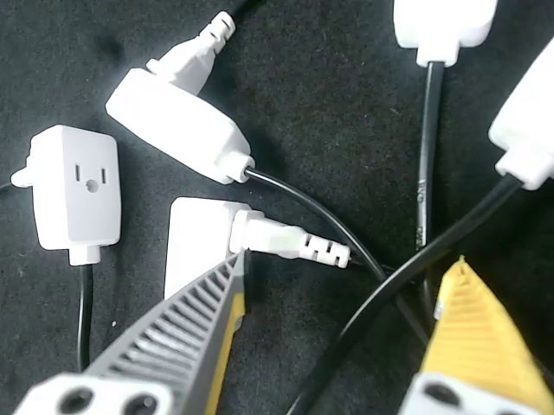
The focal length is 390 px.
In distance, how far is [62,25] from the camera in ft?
0.656

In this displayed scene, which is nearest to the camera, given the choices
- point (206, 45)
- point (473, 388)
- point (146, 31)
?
point (473, 388)

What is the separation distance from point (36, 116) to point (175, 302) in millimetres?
154

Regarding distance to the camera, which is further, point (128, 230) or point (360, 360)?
point (128, 230)

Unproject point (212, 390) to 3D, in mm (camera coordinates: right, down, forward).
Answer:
(-12, 41, 87)

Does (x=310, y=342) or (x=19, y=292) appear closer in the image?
(x=310, y=342)

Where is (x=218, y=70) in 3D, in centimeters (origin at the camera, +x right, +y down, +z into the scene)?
(-2.0, -5.4, 16.2)

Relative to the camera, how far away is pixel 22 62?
8.23 inches

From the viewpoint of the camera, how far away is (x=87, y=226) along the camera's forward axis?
15.8 centimetres

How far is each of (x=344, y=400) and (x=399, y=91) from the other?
0.105m

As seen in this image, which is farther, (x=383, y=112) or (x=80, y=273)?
(x=80, y=273)

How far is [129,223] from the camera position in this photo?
0.564 feet

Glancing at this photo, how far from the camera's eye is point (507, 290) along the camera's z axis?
116 mm

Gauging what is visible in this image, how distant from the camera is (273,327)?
0.142 metres

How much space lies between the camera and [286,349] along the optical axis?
0.458ft

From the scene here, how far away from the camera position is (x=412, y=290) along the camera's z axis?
12.2 centimetres

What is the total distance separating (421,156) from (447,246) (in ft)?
0.095

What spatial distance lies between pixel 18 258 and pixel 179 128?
0.123 m

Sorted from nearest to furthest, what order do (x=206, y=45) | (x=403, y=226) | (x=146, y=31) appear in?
(x=403, y=226)
(x=206, y=45)
(x=146, y=31)

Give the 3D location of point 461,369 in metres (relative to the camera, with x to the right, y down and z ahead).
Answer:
(0.041, 0.035, 0.083)

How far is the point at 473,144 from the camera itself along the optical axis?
124 mm

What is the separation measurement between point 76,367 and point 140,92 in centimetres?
12.4

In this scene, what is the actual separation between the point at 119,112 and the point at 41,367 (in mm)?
128
